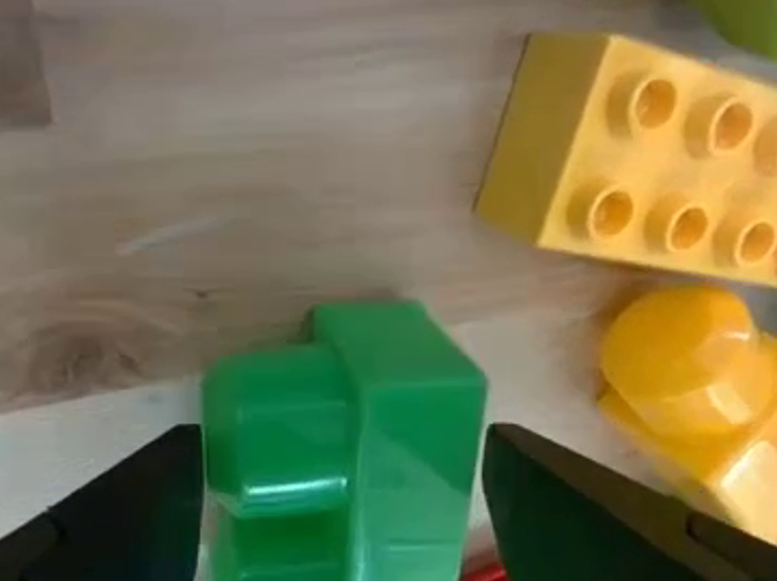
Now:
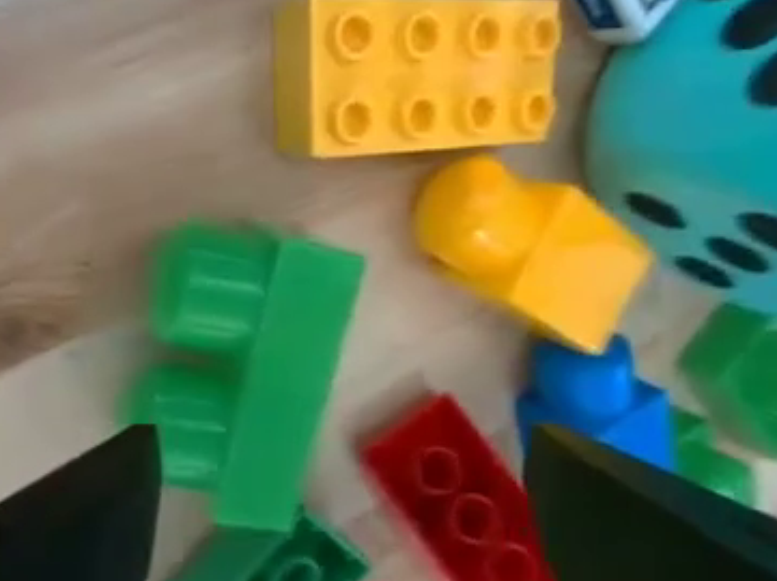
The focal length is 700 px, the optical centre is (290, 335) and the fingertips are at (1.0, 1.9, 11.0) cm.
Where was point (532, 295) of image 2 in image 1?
[735, 482]
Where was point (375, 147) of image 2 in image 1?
[617, 252]
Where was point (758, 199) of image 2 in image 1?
out of view
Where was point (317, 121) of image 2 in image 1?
[558, 201]
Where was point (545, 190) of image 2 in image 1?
out of view
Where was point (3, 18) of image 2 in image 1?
out of view
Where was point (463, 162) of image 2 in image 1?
[697, 292]
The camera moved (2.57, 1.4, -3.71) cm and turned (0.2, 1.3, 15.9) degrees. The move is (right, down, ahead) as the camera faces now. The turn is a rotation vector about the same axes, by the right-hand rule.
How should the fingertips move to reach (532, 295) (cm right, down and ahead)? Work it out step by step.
Match in image 1: (735, 482)
Lens distortion: small
Without the rotation = (735, 482) rotated by (-0.2, -1.3, -15.9) degrees = (736, 359)
Shift in x = 736 − 532 = 204 px
Pixels from centre = 736 − 290 = 446 px
Depth = (focal length × move right − pixels from centre × move ahead) ÷ shift = (700 × 2.57 − 446 × (-3.71)) ÷ 204 = (1799 − (-1654.66)) ÷ 204 = 3453.66 ÷ 204 = 16.9 cm
Right of the camera = (x − centre x) × depth ÷ focal length = (532 − 290) × 16.9 ÷ 700 = 5.8 cm
Down from the camera = (y − centre y) × depth ÷ focal length = (295 − 335) × 16.9 ÷ 700 = -1.0 cm
Offset = (right, down, depth) − fingertips = (5.8, -1.0, 16.9) − (1.0, 1.9, 11.0) = (4.8, -2.9, 5.9) cm
Is that point where the fingertips would close? no
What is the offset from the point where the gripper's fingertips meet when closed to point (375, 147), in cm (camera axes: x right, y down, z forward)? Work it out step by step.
Match in image 1: (617, 252)
Lens distortion: small
Without the rotation = (617, 252) rotated by (-0.2, -1.3, -15.9) degrees = (563, 172)
Shift in x = 563 − 375 = 188 px
Pixels from centre = 563 − 290 = 273 px
Depth = (focal length × move right − pixels from centre × move ahead) ÷ shift = (700 × 2.57 − 273 × (-3.71)) ÷ 188 = (1799 − (-1012.83)) ÷ 188 = 2811.83 ÷ 188 = 15.0 cm
Right of the camera = (x − centre x) × depth ÷ focal length = (375 − 290) × 15.0 ÷ 700 = 1.8 cm
Down from the camera = (y − centre y) × depth ÷ focal length = (147 − 335) × 15.0 ÷ 700 = -4.0 cm
Offset = (right, down, depth) − fingertips = (1.8, -4.0, 15.0) − (1.0, 1.9, 11.0) = (0.8, -5.9, 4.0) cm
Is that point where the fingertips would close? no
